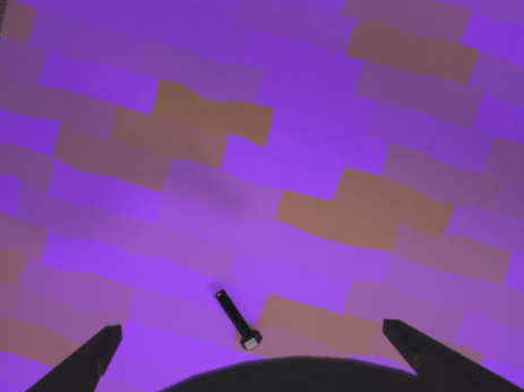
Input: Hey, is the bolt within 7 in of your fingertips right now?
Output: yes
